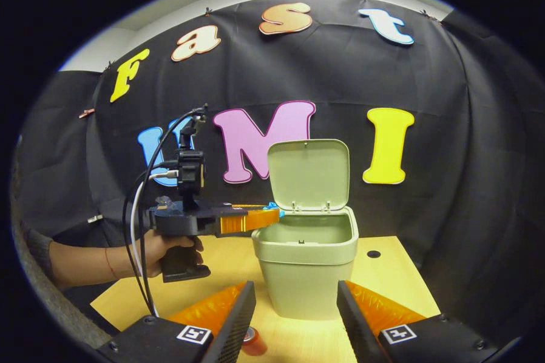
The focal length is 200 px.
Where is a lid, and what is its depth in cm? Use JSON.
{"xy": [308, 162], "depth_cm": 44.6}
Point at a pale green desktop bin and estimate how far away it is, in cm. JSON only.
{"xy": [297, 259], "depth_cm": 33.2}
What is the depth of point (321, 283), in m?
0.347
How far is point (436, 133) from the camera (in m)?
0.518
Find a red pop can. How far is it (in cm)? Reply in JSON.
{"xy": [253, 346], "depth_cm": 27.1}
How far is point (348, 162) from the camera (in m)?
0.426
